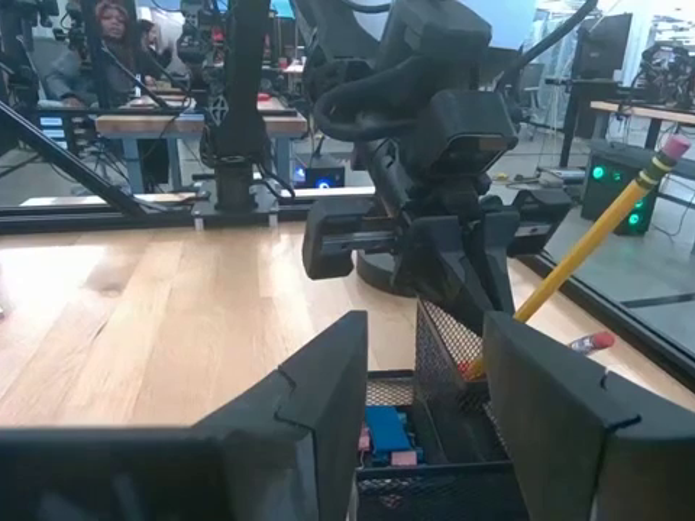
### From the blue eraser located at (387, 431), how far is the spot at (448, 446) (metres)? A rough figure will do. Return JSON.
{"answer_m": 0.04}

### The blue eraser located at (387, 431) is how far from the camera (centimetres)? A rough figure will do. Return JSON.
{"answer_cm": 30}

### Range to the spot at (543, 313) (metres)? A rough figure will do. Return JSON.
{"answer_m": 0.47}

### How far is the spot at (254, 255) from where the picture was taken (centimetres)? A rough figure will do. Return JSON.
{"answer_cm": 62}

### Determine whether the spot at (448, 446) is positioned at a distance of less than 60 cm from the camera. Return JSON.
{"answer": true}

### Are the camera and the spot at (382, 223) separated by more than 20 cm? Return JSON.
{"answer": true}

